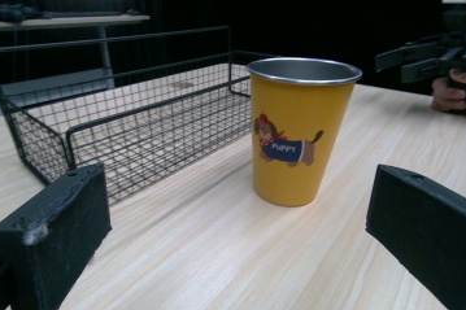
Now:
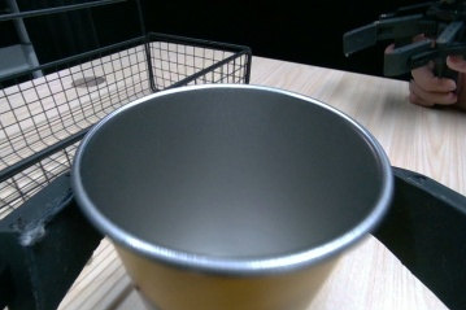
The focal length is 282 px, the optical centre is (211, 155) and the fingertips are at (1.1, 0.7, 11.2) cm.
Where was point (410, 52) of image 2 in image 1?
[420, 66]
